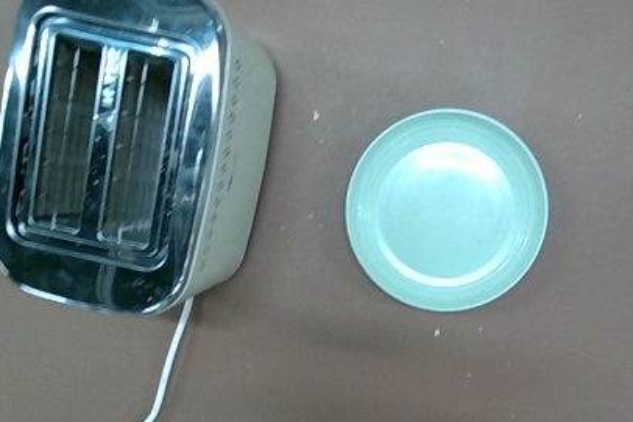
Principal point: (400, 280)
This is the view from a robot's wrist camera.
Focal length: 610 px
[request] Tell me the x, y and z of the toaster as seen from the camera, in cm, with x right, y down, z forward.
[reply] (-19.5, -13.3, 44.6)
